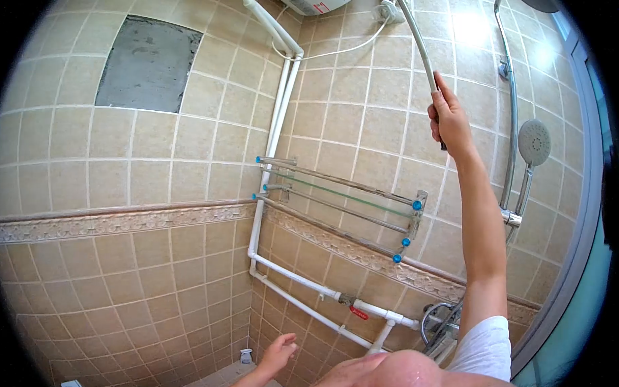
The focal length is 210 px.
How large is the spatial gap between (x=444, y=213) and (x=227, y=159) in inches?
30.32

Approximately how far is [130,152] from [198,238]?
42.9 cm

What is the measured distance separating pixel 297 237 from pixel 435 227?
529mm

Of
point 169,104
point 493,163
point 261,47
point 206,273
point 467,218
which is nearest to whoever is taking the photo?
point 467,218

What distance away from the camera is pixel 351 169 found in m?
0.696

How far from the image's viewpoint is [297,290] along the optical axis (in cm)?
85.1

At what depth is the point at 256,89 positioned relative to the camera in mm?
729

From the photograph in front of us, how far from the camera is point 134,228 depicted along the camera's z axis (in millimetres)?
497

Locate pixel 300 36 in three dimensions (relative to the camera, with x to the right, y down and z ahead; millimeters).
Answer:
(-36, -729, 758)

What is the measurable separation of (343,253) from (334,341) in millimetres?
412

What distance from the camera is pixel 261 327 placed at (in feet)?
3.211

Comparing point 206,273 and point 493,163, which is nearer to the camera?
point 493,163

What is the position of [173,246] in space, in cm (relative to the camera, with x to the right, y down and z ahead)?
(-50.4, 19.4, 62.9)

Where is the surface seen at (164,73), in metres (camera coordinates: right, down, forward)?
(-0.442, -0.376, 0.438)

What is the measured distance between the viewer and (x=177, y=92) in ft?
1.642

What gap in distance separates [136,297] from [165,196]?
440 millimetres

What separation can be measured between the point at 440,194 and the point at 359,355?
69.4 cm

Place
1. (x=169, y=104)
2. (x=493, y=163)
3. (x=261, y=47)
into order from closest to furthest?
(x=493, y=163)
(x=169, y=104)
(x=261, y=47)

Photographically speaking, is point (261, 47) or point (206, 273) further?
point (206, 273)

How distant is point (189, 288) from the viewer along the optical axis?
27.77 inches

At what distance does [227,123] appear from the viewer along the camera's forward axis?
2.267 feet

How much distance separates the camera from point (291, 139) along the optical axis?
831 mm
